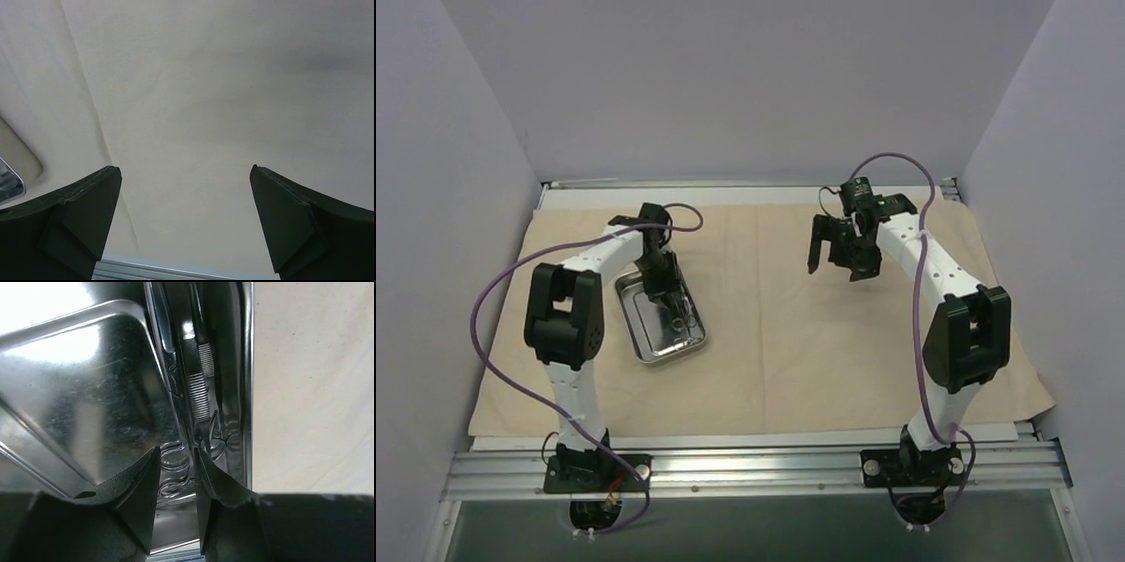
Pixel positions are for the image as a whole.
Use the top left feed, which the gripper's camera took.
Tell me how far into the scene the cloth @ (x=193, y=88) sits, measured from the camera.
9.6 in
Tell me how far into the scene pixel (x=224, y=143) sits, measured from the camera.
10.5 in
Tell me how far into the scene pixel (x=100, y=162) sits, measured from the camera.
12.8 in
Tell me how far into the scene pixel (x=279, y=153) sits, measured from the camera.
10.2 in
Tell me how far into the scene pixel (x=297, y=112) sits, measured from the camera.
9.1 in
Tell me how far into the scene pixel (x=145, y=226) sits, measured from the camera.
14.8 in
